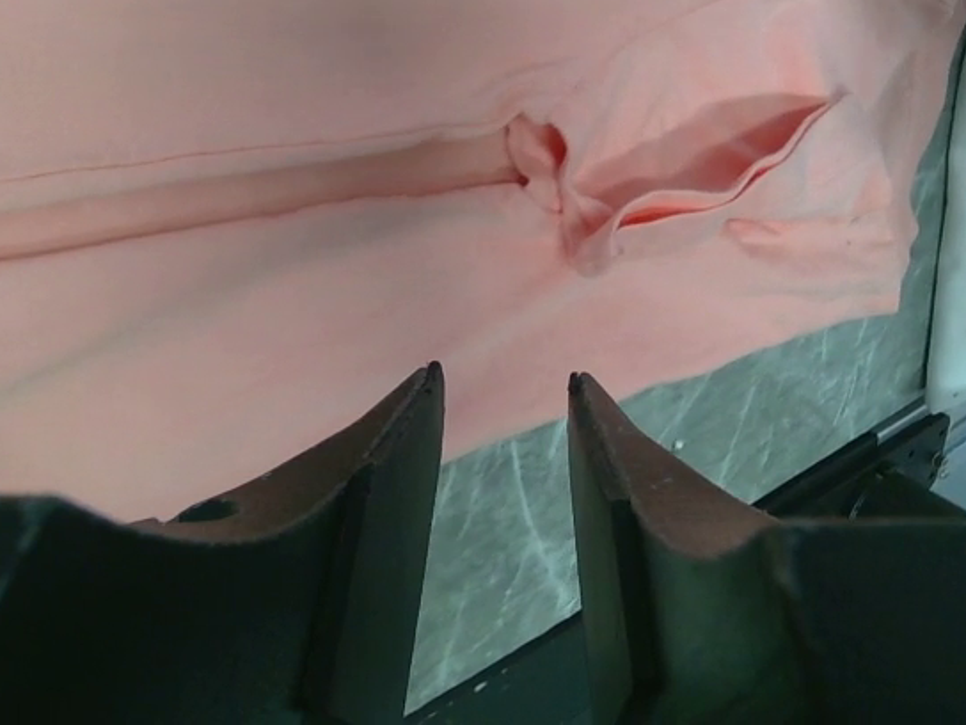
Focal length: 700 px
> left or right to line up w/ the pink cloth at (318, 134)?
Left.
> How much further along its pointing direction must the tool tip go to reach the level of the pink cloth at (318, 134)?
Around 3.4 inches.
